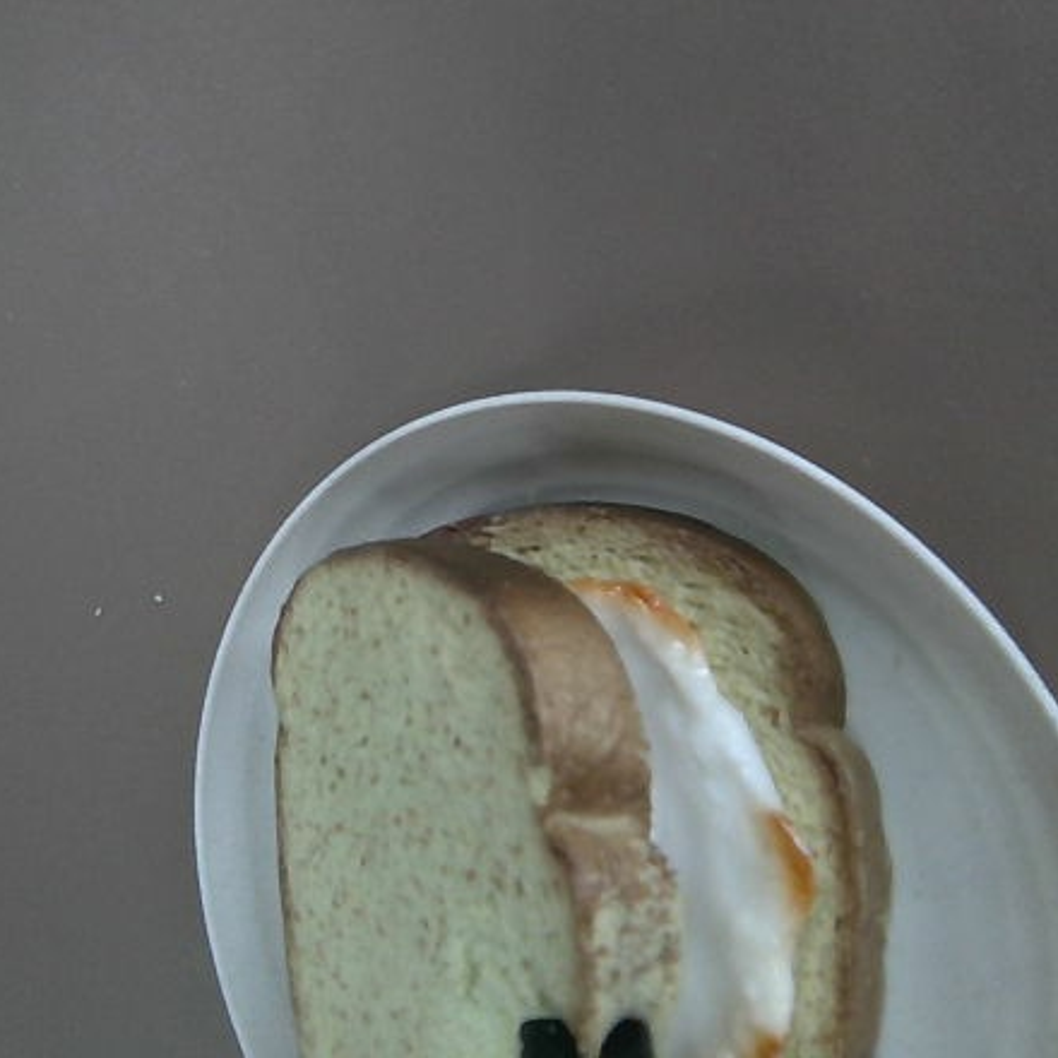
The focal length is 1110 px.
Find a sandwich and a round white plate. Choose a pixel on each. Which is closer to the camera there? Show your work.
Sandwich: pixel (578, 818), depth ≈ 15.7 cm
Round white plate: pixel (1023, 955), depth ≈ 18.3 cm
Comparison: 15.7 < 18.3
Closer to the camera: sandwich
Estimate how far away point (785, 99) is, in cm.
20.6
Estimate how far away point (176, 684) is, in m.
0.313
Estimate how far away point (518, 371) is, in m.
0.243
